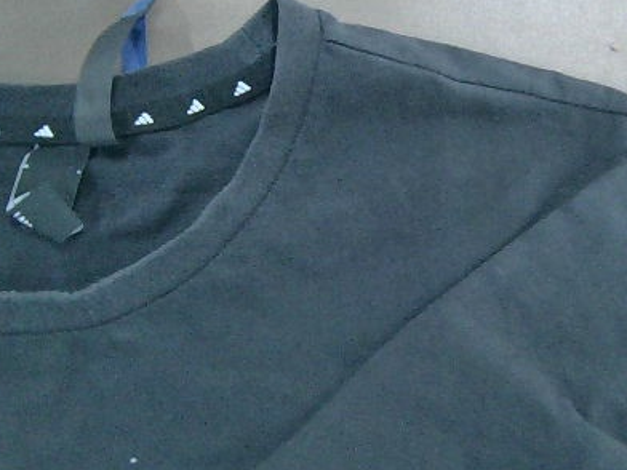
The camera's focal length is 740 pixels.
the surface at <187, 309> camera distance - 277 mm.
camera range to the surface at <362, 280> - 273 mm.
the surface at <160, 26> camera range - 294 mm.
